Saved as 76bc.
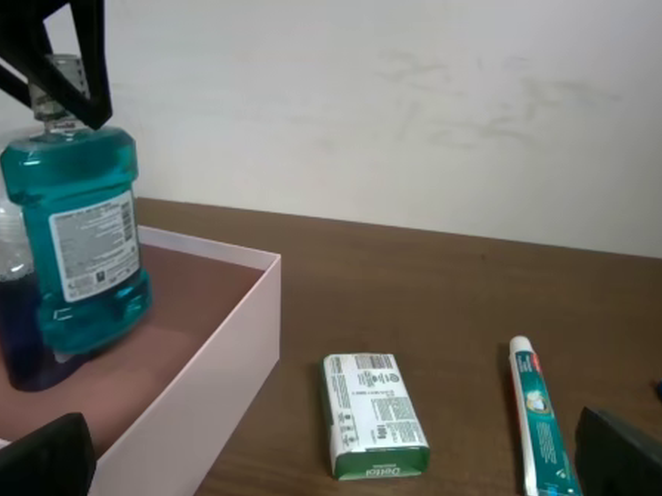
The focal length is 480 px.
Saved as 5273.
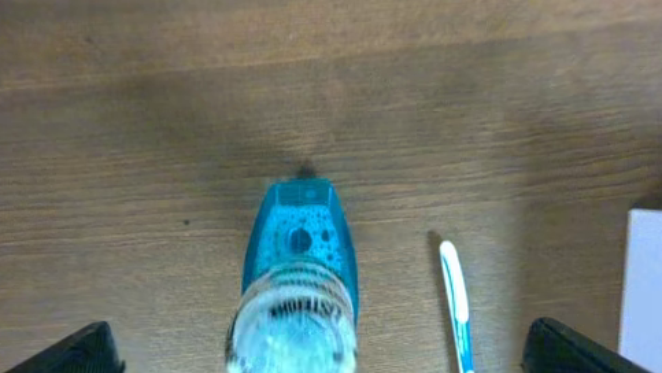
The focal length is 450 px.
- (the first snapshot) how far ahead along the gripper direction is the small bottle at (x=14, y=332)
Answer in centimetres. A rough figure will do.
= 19
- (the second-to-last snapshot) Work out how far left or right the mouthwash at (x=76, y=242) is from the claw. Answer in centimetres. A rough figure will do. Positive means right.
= -14
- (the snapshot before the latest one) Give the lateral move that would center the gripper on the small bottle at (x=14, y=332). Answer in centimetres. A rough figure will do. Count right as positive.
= -20
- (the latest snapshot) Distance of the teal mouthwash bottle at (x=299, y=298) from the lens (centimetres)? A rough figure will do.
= 10
